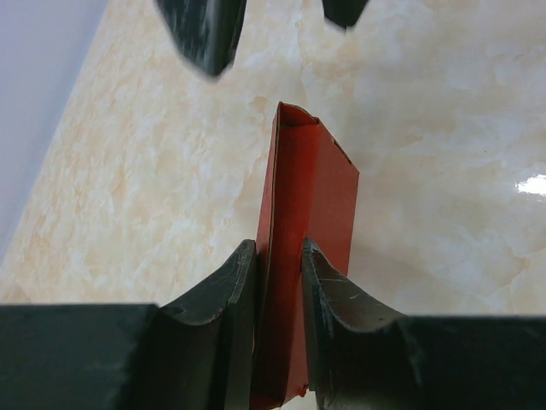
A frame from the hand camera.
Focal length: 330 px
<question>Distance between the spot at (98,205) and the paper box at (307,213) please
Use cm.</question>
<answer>34.8 centimeters</answer>
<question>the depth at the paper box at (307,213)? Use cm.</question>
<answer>14.9 centimeters</answer>
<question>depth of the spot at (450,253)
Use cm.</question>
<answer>18.3 centimeters</answer>
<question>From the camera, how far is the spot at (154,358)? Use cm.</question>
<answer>4.1 centimeters</answer>
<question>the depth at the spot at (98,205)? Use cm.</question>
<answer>40.7 centimeters</answer>
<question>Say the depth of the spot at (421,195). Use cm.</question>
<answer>19.9 centimeters</answer>
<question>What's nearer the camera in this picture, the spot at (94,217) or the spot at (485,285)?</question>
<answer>The spot at (485,285)</answer>
